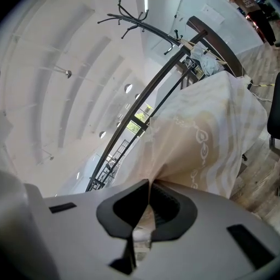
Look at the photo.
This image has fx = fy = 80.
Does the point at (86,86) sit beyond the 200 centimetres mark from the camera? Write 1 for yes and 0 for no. 1
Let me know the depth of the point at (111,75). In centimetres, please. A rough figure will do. About 356 centimetres.
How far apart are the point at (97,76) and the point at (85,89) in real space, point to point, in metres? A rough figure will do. Around 0.80 metres, point to point.
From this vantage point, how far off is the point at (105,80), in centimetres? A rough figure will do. 352 centimetres, roughly.
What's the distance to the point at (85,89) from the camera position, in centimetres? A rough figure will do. Maybe 308 centimetres.
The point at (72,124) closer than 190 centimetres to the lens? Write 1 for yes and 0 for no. 0
